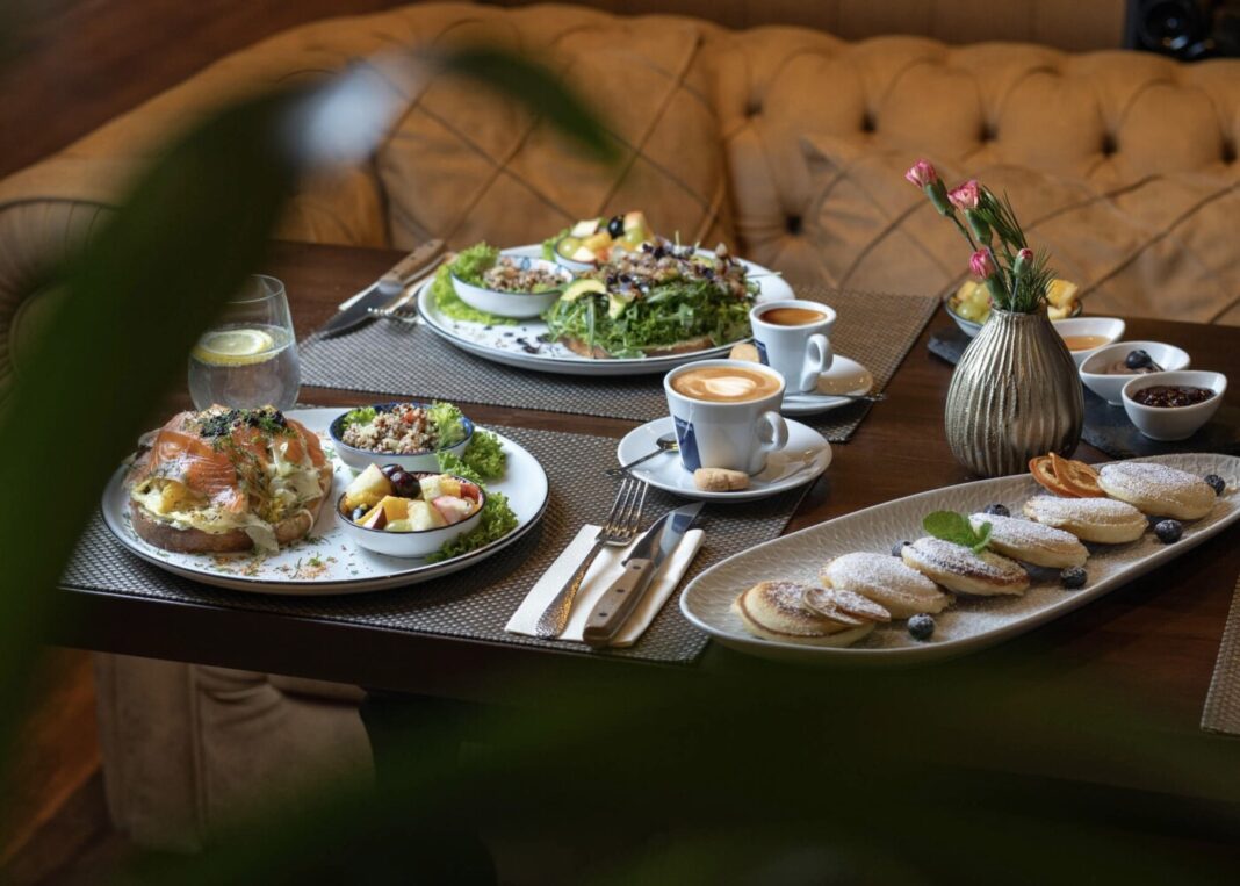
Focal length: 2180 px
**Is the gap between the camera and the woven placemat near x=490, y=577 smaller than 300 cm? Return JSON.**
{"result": true}

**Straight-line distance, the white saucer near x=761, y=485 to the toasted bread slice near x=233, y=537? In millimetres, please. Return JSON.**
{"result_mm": 347}

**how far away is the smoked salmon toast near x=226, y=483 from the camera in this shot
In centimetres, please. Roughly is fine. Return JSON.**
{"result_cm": 135}

